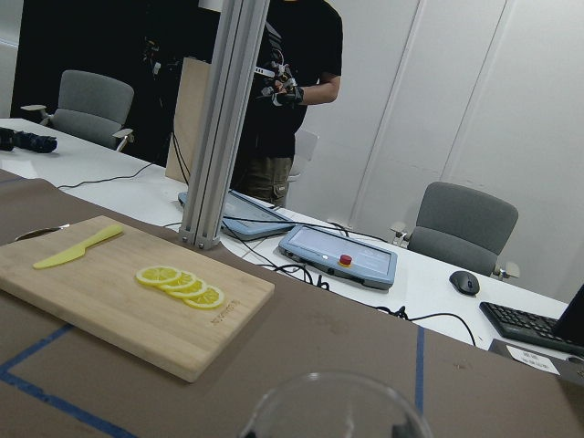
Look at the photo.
At what distance from the camera does the spot at (493, 375) appear, in meters?
=> about 0.6 m
please estimate depth for the spot at (196, 41)
(in meters)
=> about 1.3 m
As seen in the photo, which lies farther from the camera: the spot at (321, 84) or the spot at (289, 302)?
=> the spot at (321, 84)
From the camera's point of view, is the spot at (432, 184) more than 0.9 m away?
=> yes
